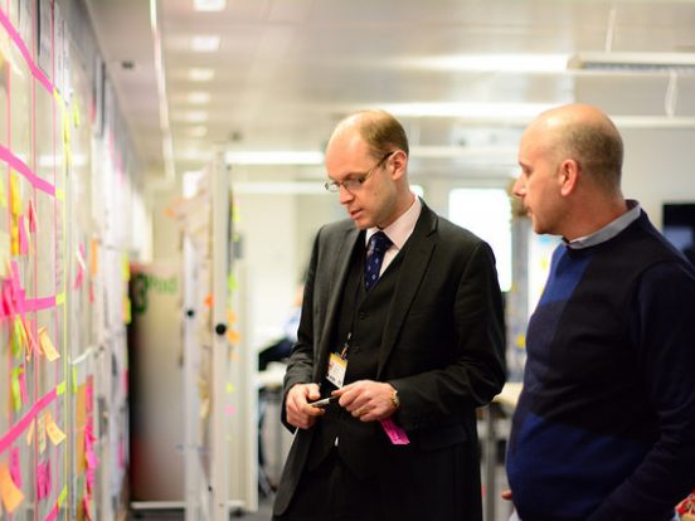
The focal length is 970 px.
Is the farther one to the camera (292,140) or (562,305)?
(292,140)

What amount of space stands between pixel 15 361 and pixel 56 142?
0.92 meters

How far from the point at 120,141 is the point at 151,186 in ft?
24.3

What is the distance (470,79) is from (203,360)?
13.5 ft

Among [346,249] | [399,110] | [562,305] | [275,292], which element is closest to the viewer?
[562,305]

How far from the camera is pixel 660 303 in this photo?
1.62 m

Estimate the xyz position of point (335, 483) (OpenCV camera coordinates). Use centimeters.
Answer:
(-3, 49, 210)

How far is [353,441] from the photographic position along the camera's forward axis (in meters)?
2.07

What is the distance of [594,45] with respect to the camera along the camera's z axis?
21.0 ft

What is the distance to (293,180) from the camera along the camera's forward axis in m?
13.8

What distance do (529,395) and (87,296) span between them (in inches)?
88.6

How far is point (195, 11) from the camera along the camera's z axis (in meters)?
5.44

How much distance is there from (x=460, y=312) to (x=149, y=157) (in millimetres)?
9986

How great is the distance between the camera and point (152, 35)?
508 centimetres

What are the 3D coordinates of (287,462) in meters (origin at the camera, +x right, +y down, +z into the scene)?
(-0.14, 0.46, 2.21)

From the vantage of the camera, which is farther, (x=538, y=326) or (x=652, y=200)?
(x=652, y=200)

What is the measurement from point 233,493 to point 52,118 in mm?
3584

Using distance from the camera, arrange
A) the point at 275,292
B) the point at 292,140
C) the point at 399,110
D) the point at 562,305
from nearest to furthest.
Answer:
the point at 562,305
the point at 399,110
the point at 292,140
the point at 275,292

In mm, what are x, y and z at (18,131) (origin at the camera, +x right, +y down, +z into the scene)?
(-700, -274, 2047)

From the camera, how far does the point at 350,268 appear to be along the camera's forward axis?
222 centimetres

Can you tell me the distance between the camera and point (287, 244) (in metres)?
13.7

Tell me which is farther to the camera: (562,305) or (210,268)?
(210,268)

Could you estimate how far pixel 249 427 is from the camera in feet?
18.7
